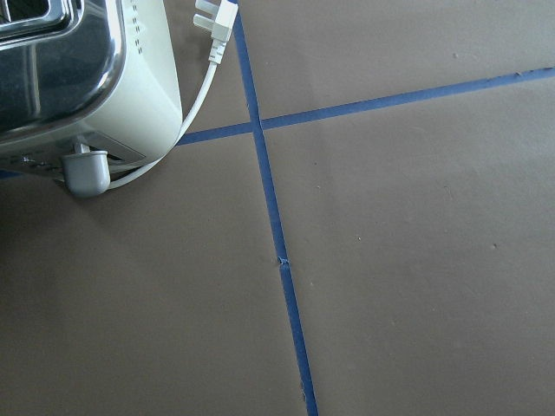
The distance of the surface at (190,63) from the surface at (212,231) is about 6 in.
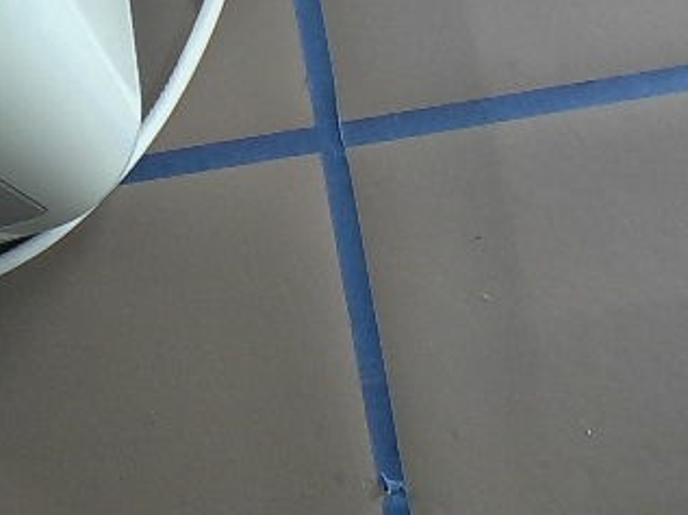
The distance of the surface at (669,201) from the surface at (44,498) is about 10 in.
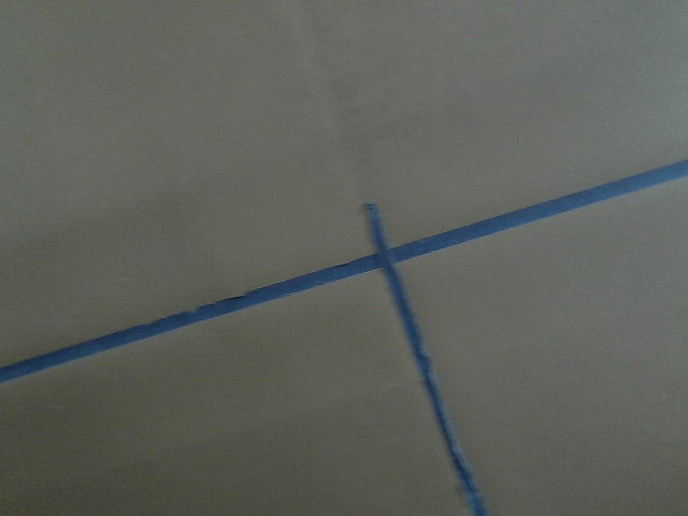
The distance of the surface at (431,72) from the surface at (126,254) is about 9 in.
